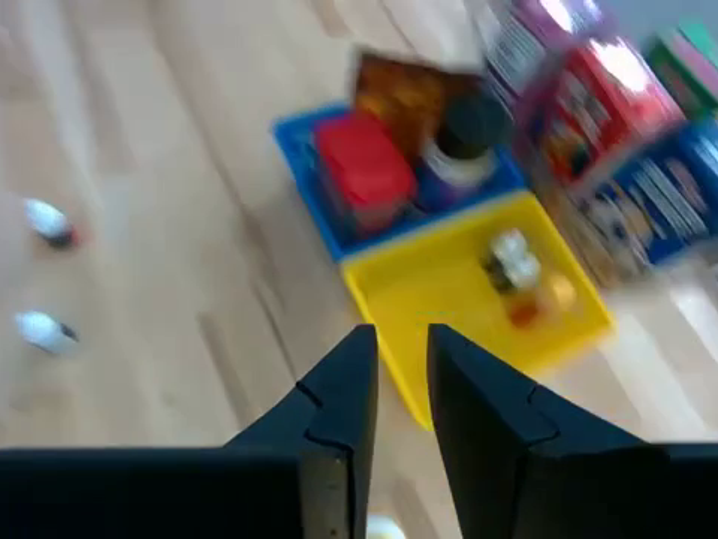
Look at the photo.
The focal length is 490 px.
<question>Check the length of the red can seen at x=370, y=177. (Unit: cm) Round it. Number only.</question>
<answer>7</answer>
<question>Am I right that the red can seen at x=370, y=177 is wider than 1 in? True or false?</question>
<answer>true</answer>
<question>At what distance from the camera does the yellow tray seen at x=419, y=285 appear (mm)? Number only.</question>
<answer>367</answer>
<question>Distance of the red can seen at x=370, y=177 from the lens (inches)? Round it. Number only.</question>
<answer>12</answer>
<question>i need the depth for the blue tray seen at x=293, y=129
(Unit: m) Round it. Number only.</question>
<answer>0.34</answer>
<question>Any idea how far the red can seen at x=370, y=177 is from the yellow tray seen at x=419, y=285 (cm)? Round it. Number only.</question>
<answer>10</answer>
